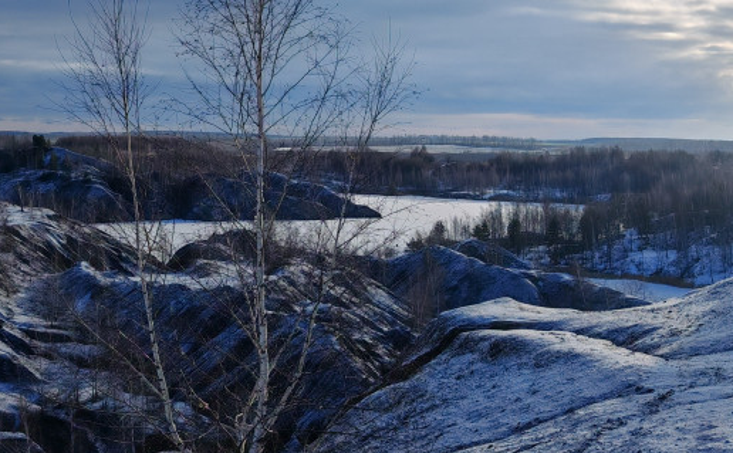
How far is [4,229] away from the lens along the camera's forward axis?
236ft

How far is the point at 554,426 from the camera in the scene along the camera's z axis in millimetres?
19862

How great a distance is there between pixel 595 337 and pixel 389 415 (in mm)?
9069

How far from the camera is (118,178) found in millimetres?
14384

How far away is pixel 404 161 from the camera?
15.0 m

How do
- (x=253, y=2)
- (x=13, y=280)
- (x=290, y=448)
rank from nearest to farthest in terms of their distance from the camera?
(x=253, y=2)
(x=290, y=448)
(x=13, y=280)

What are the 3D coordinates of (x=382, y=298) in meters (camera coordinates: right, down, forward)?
(0.79, 3.87, 55.37)

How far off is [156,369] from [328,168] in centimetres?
366

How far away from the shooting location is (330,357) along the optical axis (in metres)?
15.9

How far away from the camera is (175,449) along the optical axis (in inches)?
560

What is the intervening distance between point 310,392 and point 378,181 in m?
3.80

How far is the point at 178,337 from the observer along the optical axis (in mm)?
14783

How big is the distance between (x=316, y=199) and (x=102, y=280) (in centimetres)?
591

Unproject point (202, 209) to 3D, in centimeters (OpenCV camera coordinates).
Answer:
(-238, -26, 1418)

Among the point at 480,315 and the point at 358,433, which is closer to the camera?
the point at 358,433

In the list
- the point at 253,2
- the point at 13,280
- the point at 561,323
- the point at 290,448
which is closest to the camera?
the point at 253,2

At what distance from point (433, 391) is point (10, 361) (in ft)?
106

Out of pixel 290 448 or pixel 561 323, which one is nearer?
pixel 290 448

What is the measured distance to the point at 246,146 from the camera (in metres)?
13.4

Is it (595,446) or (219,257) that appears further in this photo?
(595,446)

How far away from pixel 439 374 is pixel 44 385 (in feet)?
88.6

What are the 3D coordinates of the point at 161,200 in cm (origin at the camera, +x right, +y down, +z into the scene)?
(-291, -37, 1382)

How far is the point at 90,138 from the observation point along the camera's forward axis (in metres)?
14.0
